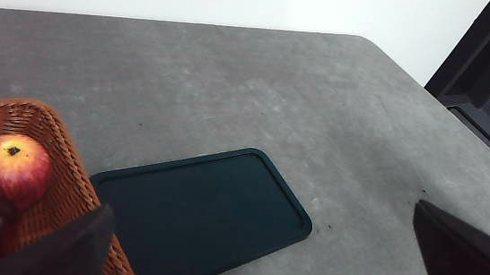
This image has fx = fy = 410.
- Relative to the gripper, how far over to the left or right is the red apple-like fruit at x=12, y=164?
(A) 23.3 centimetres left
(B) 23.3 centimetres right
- A
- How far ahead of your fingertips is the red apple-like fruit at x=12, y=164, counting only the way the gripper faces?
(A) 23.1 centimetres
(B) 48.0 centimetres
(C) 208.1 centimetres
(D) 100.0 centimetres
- A
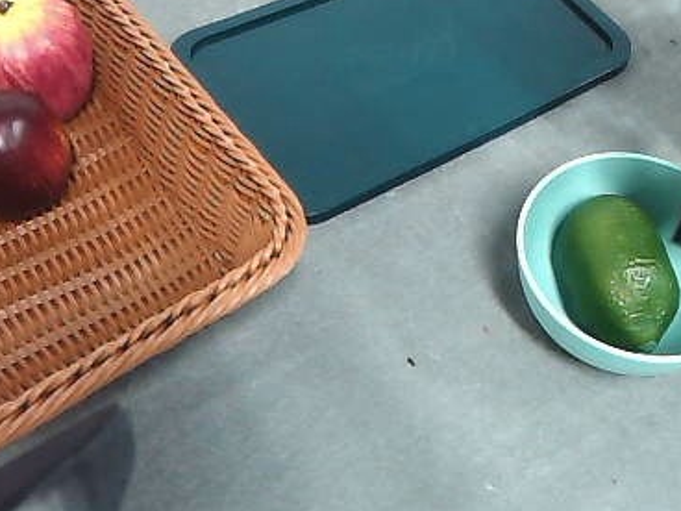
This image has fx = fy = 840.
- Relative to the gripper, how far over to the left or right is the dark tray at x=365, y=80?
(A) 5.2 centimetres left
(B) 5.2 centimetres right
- A
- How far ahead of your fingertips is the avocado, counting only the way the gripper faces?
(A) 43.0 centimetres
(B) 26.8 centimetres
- B
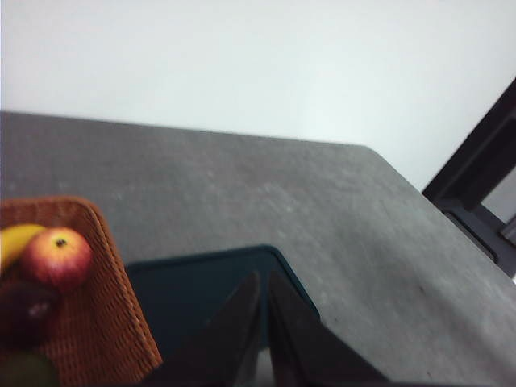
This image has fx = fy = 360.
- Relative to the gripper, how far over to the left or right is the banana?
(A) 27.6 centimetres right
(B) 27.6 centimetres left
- B
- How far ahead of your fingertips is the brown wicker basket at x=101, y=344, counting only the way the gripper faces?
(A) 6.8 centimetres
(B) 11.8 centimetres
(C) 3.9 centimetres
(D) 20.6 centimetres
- D
